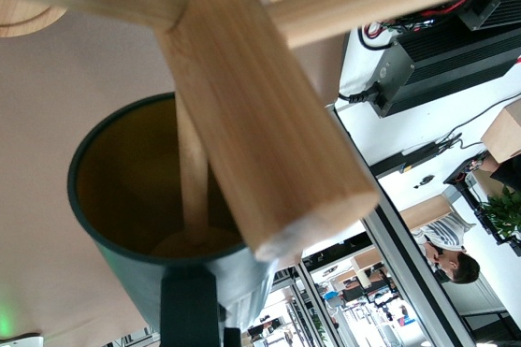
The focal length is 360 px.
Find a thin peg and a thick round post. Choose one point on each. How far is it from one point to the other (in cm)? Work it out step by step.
Thin peg: pixel (193, 169), depth ≈ 10.6 cm
Thick round post: pixel (273, 123), depth ≈ 6.2 cm
Offset across the image ≈ 1.8 cm
Depth offset = 10.6 - 6.2 = 4.4 cm
Distance = sqrt(offset across the image^2 + depth offset^2) = sqrt(1.8^2 + 4.4^2) = 4.8 cm
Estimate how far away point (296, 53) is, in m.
0.44
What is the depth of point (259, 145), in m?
0.06
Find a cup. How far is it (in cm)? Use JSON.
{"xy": [142, 267], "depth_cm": 10.9}
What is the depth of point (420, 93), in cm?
56.7
